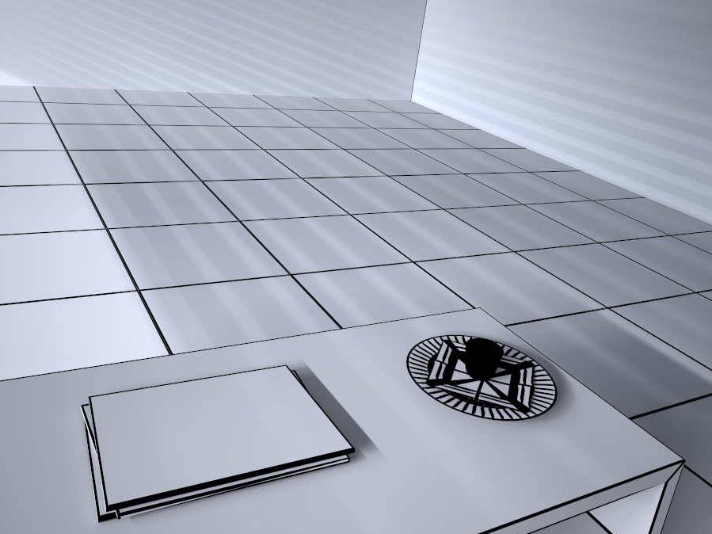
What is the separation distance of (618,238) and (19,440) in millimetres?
3372

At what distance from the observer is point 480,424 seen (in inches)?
56.1

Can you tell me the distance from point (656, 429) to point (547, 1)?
4104 mm

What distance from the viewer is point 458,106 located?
6.42 meters

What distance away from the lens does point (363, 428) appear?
1.36 meters

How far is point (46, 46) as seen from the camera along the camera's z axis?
527 centimetres

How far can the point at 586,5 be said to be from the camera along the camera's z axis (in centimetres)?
500

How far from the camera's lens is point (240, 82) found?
6.12m

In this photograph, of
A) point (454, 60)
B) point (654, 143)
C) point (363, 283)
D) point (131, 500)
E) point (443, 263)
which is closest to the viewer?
point (131, 500)

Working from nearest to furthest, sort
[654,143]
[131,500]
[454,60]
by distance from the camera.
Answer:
[131,500], [654,143], [454,60]

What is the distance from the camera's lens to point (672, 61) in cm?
445

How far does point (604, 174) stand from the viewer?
16.5 feet

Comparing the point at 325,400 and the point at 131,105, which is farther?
the point at 131,105

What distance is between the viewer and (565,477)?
4.30 ft

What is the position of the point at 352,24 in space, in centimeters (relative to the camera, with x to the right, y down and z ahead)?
(-4, -229, 640)

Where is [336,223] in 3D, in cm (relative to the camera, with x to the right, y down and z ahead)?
(-9, -22, 348)

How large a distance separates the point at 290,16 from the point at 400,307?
13.8 ft

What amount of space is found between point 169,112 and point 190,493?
4445 mm

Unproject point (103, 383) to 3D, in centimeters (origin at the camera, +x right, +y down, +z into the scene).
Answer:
(-49, 22, 138)

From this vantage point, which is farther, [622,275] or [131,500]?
[622,275]

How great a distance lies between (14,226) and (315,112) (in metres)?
3.37

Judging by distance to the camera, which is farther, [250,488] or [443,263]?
[443,263]

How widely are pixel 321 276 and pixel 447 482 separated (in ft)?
5.53
